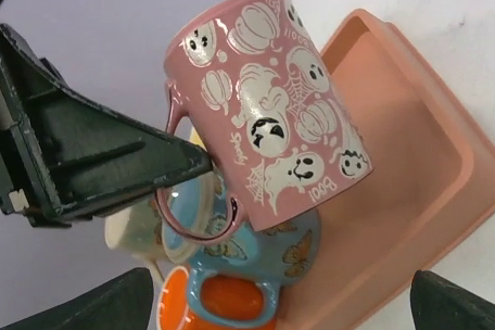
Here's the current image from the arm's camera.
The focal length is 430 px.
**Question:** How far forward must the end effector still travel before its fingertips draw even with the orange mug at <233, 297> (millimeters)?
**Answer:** Approx. 105 mm

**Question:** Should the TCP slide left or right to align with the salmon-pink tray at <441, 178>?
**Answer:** Right

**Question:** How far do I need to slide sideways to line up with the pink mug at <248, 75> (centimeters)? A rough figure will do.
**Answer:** Left 2 cm

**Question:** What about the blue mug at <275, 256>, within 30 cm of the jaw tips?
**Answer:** Yes

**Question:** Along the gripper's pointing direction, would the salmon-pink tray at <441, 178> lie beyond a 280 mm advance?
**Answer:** No

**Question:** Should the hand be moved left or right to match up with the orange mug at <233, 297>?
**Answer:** Left

